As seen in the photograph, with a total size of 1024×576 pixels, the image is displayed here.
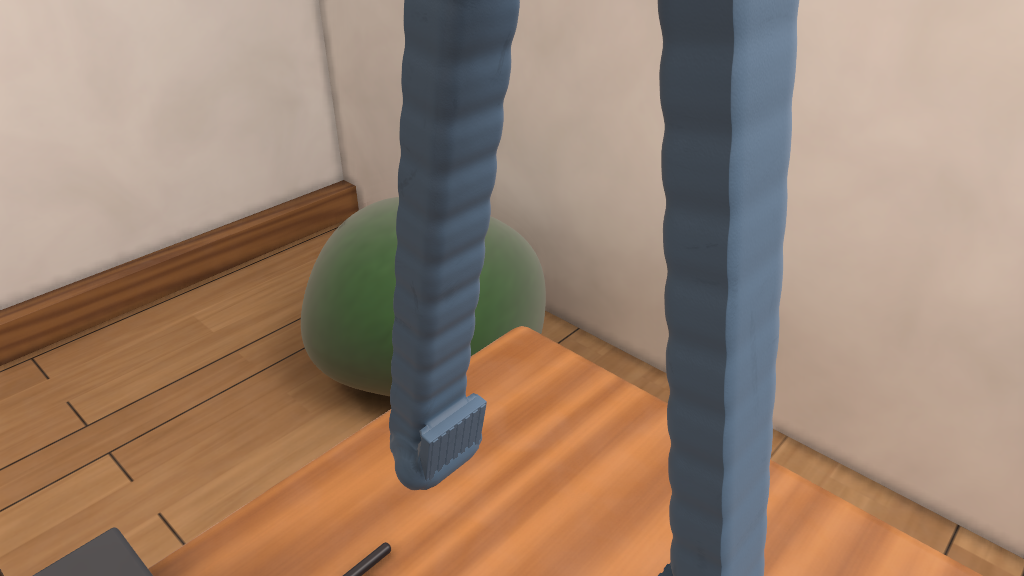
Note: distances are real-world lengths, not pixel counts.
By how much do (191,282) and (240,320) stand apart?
291mm

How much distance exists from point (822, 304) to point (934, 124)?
440 mm

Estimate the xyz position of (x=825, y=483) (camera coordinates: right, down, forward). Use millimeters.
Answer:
(721, 449, 1618)

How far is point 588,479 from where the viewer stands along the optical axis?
0.59 metres

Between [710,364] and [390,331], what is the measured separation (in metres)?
1.35

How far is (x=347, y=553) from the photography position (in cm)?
53.3

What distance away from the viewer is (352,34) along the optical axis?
2.27 metres

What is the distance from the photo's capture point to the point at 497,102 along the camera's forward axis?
24.1 centimetres

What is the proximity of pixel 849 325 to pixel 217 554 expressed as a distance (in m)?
1.36

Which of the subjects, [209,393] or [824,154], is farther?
[209,393]

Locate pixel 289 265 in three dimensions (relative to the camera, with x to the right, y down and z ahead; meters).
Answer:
(-0.755, -0.076, 2.390)

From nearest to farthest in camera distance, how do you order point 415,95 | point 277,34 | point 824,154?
point 415,95 → point 824,154 → point 277,34

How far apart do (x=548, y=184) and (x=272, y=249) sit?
108.5 centimetres

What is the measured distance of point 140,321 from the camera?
212.1cm

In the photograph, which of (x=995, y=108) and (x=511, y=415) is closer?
(x=511, y=415)

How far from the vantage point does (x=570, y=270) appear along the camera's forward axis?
6.651 feet

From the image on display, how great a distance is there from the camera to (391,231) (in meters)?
1.57

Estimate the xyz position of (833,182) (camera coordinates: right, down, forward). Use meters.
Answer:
(0.641, -0.210, 1.403)

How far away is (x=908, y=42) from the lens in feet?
3.98

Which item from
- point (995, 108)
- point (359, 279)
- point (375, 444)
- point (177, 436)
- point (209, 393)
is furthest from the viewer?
point (209, 393)

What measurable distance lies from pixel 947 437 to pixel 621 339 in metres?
0.82

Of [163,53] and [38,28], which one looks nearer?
[38,28]

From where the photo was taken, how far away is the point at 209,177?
2.27 meters
